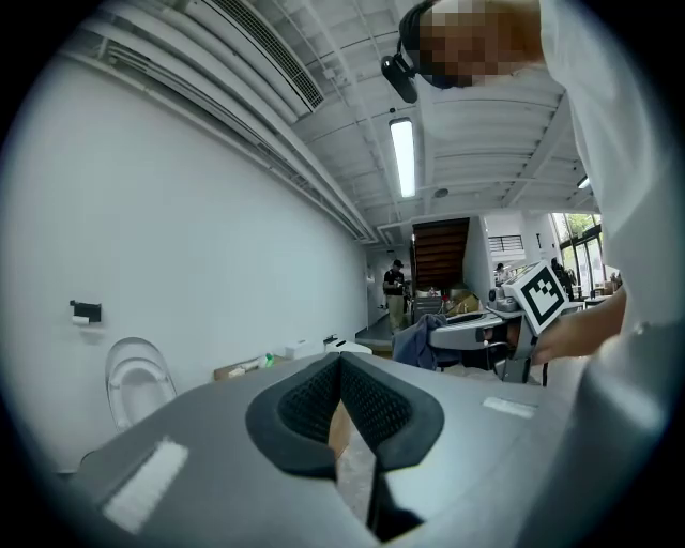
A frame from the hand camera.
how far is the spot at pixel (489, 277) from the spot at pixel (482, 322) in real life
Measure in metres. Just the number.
3.3
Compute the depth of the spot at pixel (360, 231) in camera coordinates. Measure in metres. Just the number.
3.2
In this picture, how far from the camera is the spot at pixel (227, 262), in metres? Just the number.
1.1
